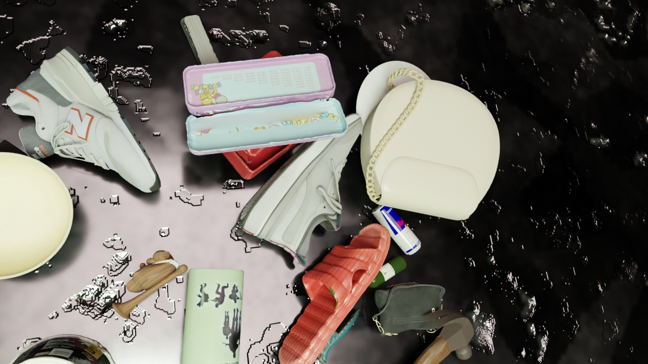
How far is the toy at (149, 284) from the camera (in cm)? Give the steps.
Opposite edges: (113, 308), (173, 259)
True size across the view ≈ 10.6 cm
Size in the image = √((173 - 113)² + (308 - 259)²) = 77 px
Focal length ≈ 460 px
Depth = focal length × true size / size in the image = 460 × 10.6 / 77 = 63.3 cm
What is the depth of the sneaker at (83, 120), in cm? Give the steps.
Opposite edges: (61, 50), (150, 192)
True size across the view ≈ 22.7 cm
Size in the image = √((150 - 61)² + (192 - 50)²) = 168 px
Depth = focal length × true size / size in the image = 460 × 22.7 / 168 = 62.2 cm
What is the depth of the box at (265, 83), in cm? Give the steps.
Opposite edges: (185, 122), (341, 105)
True size across the view ≈ 21.7 cm
Size in the image = √((341 - 185)² + (122 - 105)²) = 157 px
Depth = focal length × true size / size in the image = 460 × 21.7 / 157 = 63.6 cm
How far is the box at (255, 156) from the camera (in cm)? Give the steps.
Opposite edges: (280, 55), (235, 169)
True size across the view ≈ 19.0 cm
Size in the image = √((280 - 235)² + (169 - 55)²) = 123 px
Depth = focal length × true size / size in the image = 460 × 19.0 / 123 = 71.1 cm
